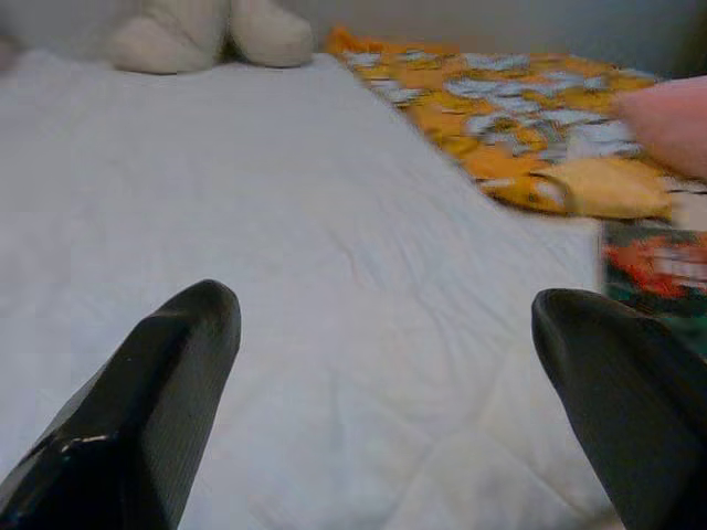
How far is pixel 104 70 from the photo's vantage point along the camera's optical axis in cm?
95.8

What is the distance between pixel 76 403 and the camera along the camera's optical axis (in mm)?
61

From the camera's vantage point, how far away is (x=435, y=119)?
2.670ft

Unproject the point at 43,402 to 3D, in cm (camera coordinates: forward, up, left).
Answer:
(31.1, -9.8, 21.7)

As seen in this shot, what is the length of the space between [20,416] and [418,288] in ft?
1.07

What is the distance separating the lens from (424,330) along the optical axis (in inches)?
15.39

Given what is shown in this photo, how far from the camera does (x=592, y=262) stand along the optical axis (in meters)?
0.47

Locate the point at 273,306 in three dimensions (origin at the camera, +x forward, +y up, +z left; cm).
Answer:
(40.3, -4.1, 7.4)

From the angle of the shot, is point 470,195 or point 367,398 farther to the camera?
point 470,195

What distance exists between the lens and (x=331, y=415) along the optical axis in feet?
1.05

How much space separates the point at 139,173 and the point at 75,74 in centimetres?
52.5

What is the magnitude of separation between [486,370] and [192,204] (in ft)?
1.25

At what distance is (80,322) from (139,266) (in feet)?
0.27

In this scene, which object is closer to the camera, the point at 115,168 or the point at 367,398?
the point at 367,398

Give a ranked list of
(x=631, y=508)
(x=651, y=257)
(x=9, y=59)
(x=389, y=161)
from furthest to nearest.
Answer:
(x=9, y=59)
(x=389, y=161)
(x=651, y=257)
(x=631, y=508)

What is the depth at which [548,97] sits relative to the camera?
3.153ft

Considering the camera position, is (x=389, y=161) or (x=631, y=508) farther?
(x=389, y=161)

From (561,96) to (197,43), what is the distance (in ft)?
2.72

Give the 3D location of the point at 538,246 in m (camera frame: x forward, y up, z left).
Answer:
(0.498, 0.016, -0.204)

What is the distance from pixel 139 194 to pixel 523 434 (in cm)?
49.4

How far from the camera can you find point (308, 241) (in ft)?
1.60

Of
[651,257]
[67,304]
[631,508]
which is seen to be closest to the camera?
[631,508]

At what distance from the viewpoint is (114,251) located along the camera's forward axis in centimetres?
45.2
